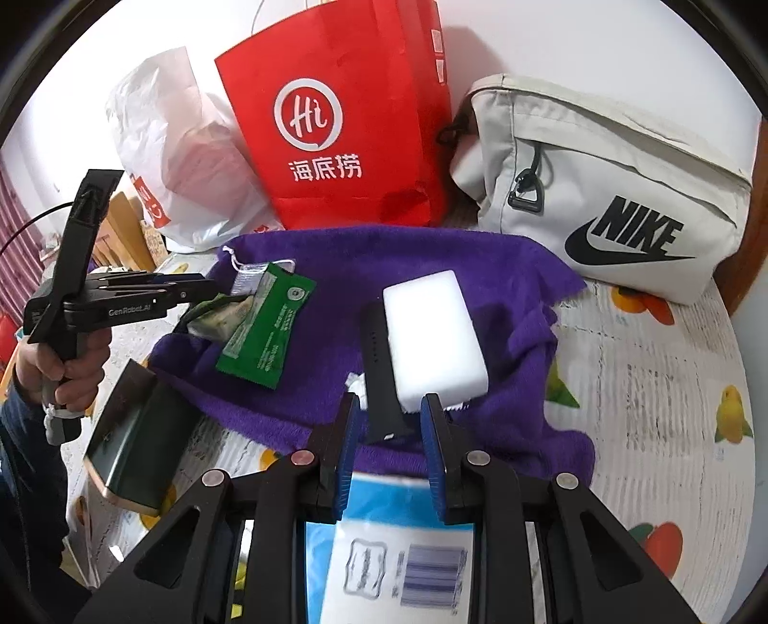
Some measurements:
**Question:** How far away does the grey Nike bag at x=625, y=193 sit from the point where this was shot? (in centimeters) Return JSON.
**Answer:** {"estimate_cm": 17.0}

**Question:** Which lies at the greater depth: the white block or the red paper bag at x=340, y=98? Return JSON.
**Answer:** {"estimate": "red paper bag"}

**Question:** So how far is the white plastic bag at x=201, y=193 from the grey Nike bag at x=625, y=193? (in centimeters) Return JSON.
**Answer:** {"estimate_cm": 47.3}

**Question:** For a two-finger grasp, how wide is the white block? (in centimeters) Return JSON.
**Answer:** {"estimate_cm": 4.9}

